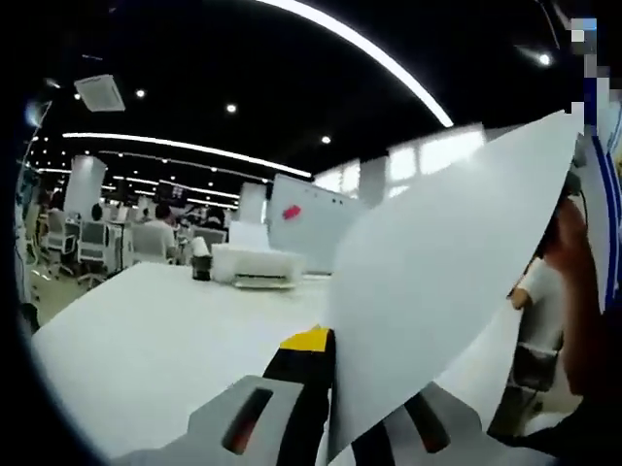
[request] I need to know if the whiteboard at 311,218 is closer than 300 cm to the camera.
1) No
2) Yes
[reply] 2)
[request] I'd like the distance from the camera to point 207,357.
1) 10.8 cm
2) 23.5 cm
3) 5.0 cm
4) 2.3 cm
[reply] 2)
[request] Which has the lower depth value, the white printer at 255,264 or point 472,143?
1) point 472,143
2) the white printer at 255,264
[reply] 2)
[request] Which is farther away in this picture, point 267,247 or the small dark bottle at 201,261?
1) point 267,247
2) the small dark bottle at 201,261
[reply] 1)
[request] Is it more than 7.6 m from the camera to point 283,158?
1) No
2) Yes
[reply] 1)
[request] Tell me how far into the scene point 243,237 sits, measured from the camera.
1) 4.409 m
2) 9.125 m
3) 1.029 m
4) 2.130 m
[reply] 3)
